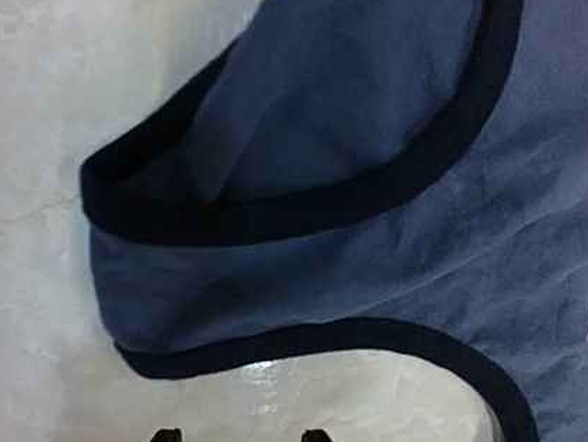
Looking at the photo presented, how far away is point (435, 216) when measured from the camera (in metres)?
0.174

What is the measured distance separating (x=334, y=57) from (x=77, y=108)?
95mm

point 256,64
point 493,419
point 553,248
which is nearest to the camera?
point 256,64

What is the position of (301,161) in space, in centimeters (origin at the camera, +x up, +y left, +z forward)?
(2.1, -0.3, 17.0)

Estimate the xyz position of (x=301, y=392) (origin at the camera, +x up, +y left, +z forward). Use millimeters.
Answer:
(-73, -4, 197)

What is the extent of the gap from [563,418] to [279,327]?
163 mm

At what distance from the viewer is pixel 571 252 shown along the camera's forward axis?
18.9 centimetres

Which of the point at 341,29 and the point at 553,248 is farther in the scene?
the point at 553,248

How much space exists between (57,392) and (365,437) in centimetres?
14.1

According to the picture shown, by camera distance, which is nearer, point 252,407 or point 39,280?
point 39,280

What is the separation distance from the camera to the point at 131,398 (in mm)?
191

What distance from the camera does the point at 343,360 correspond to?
19.5 centimetres

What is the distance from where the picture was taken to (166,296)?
176 mm

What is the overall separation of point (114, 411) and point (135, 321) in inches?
2.02

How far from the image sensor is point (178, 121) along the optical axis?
0.165 meters

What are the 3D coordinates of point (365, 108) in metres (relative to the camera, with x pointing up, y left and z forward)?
(0.039, -0.026, 0.167)

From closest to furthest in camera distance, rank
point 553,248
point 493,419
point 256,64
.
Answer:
point 256,64 < point 553,248 < point 493,419

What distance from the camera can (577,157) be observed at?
0.179 meters

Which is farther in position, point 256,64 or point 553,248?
point 553,248

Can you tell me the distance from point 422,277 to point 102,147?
0.128 m

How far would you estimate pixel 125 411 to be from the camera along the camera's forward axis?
193 mm

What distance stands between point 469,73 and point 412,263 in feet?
0.240

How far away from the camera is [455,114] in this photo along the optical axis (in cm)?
16.6
